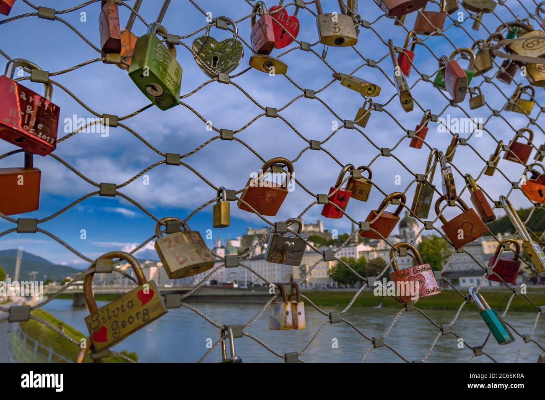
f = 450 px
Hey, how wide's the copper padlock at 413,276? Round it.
4 centimetres
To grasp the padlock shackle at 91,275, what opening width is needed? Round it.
4 centimetres
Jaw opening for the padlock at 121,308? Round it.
5 centimetres
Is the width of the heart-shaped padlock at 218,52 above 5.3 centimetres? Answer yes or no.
No
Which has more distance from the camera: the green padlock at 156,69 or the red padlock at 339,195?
The red padlock
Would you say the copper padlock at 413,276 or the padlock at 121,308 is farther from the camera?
The copper padlock
